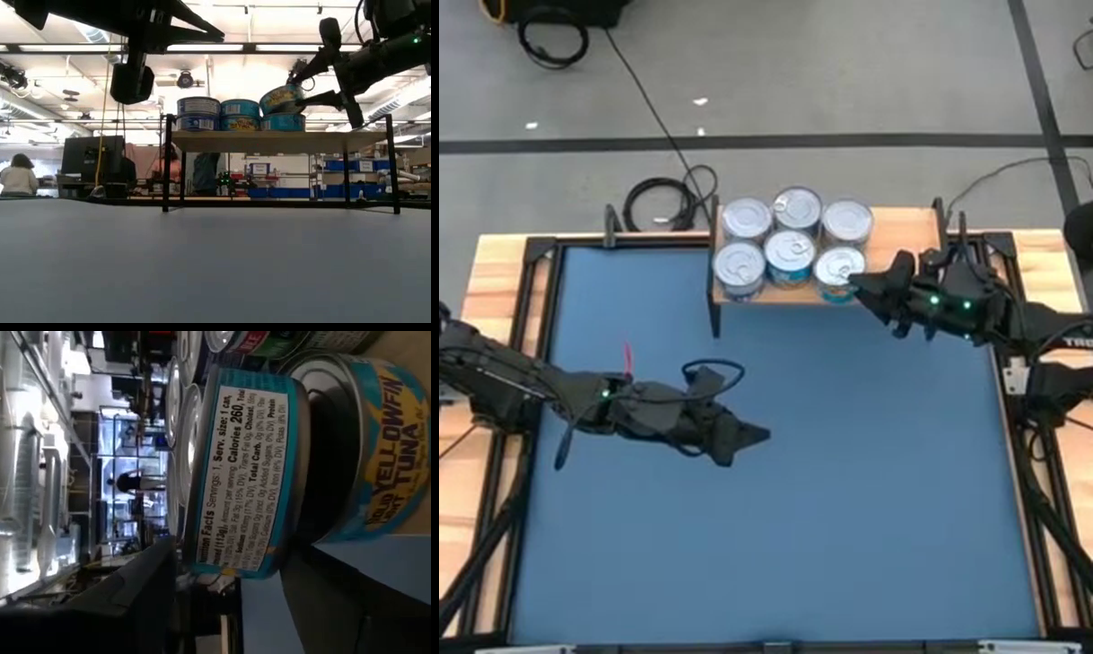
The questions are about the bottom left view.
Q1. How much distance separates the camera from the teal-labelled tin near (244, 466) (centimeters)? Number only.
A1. 9.1

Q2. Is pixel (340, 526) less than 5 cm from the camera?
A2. Nope

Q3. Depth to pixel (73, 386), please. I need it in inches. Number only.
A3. 167.3

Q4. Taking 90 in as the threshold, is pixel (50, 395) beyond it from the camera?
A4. Yep

